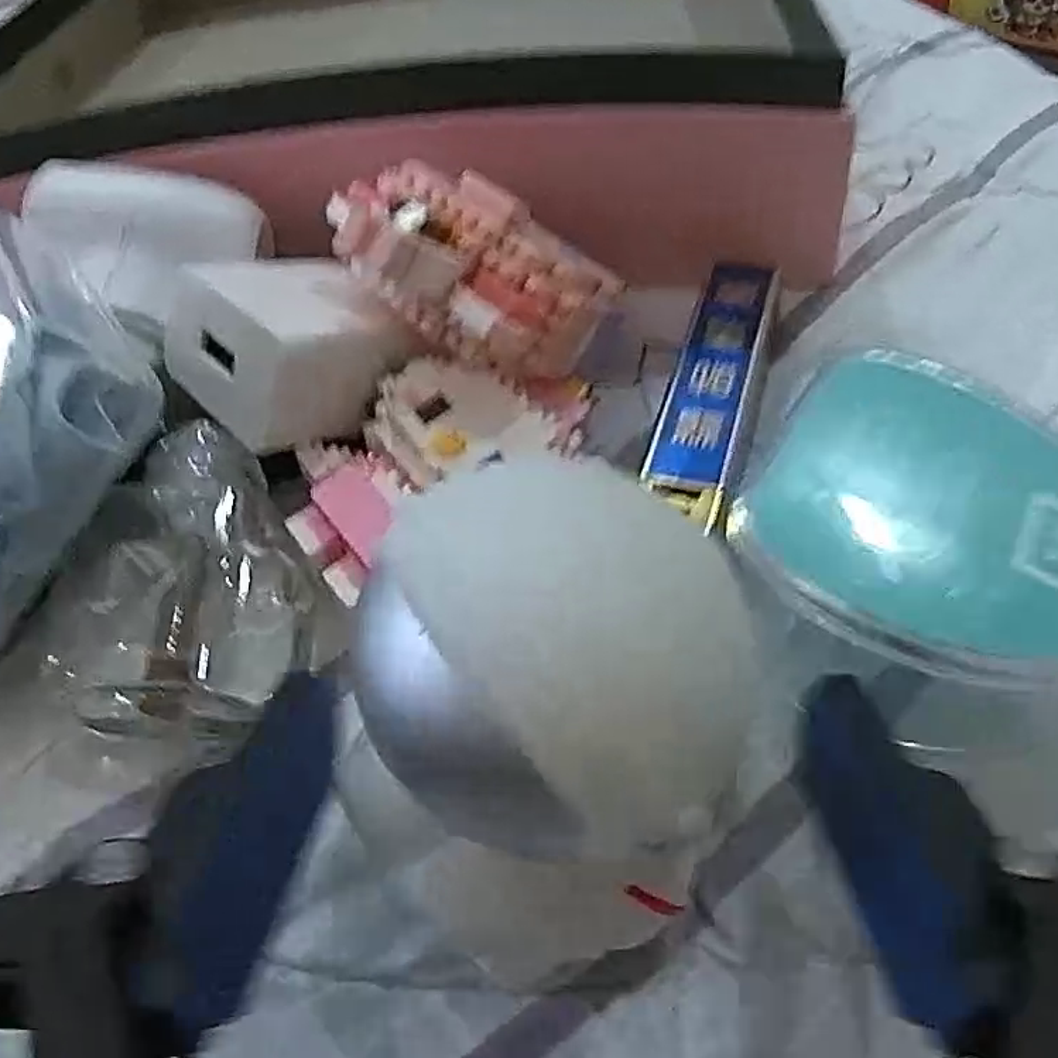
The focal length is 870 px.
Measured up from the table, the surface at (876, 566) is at three centimetres.
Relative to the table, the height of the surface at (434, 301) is three centimetres.
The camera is thirteen centimetres above the table.
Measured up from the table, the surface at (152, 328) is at three centimetres.
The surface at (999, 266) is zero centimetres above the table.
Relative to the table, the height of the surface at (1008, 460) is three centimetres.
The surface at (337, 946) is zero centimetres above the table.
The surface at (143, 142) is five centimetres above the table.
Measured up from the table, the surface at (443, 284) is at four centimetres.
